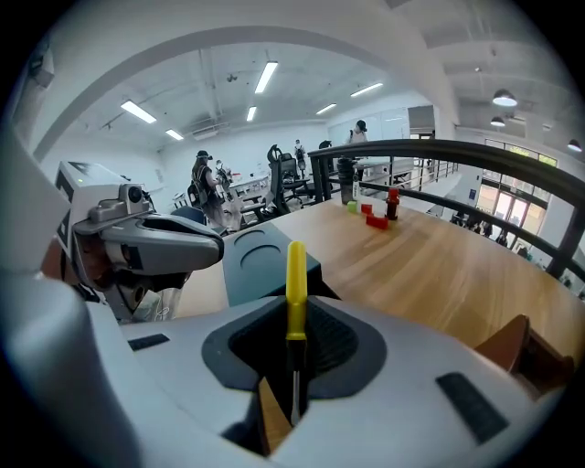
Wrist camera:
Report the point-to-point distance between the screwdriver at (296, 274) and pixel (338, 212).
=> Just about 47.1 cm.
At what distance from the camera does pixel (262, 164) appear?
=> It's roughly 521.4 cm from the lens.
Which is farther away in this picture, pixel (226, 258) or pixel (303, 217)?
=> Pixel (303, 217) is the farther one.
